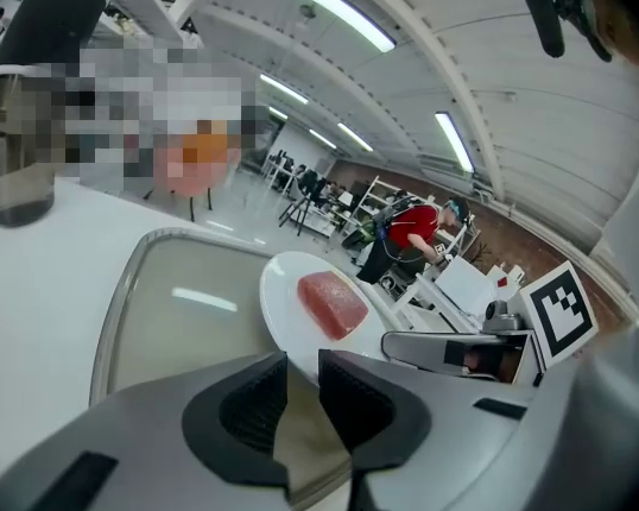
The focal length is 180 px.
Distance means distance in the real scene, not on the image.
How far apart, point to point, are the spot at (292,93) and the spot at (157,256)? 4.95 m.
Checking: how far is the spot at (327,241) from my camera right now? 3.58 m.
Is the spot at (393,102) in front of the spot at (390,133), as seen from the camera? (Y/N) Y.
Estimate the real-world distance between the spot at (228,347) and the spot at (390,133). 4.90 m.
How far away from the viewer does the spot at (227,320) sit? 0.13 m.
